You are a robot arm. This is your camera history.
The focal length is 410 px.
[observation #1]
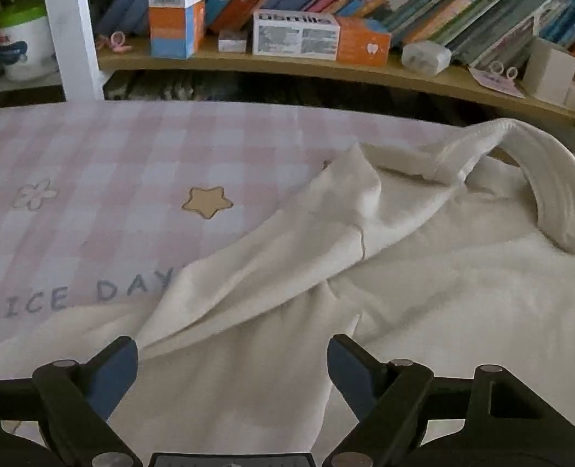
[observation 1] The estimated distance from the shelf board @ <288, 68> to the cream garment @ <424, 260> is 0.242 metres.
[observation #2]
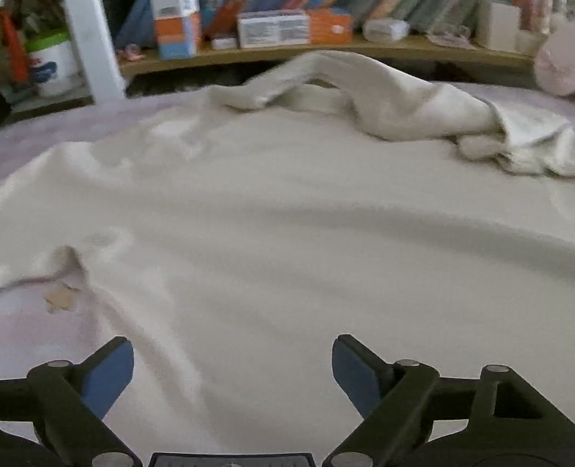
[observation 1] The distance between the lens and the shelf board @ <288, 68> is 0.392 metres.
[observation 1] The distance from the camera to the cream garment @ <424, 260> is 0.262 metres.
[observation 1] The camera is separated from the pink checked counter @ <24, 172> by 0.292 metres.
